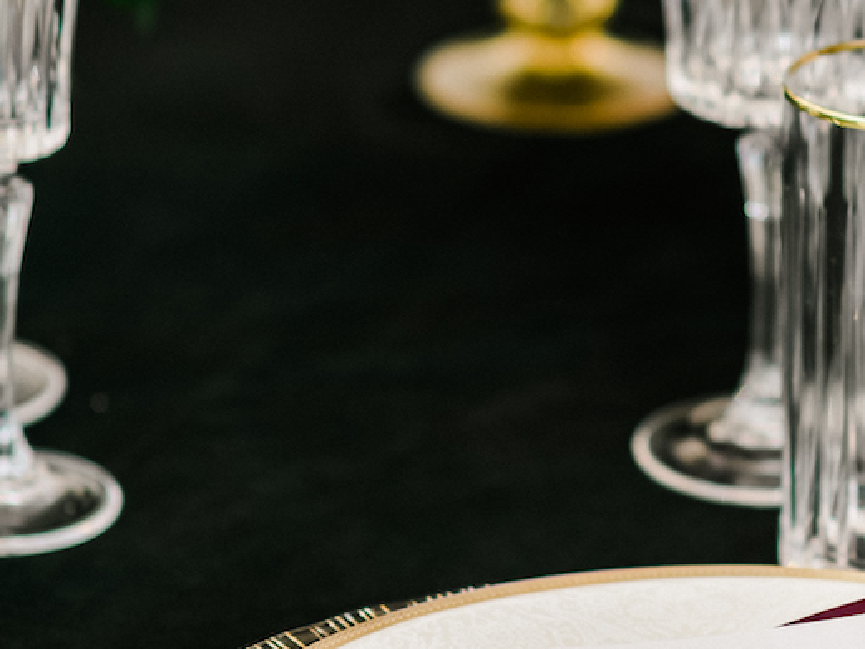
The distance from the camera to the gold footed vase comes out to 5.5 feet.
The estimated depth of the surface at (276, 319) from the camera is 4.7 feet.
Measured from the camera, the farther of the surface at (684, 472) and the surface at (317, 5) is the surface at (317, 5).
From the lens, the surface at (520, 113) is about 5.4 feet away.
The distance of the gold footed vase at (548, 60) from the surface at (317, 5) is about 0.5 feet.
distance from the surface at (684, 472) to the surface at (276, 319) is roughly 0.6 feet
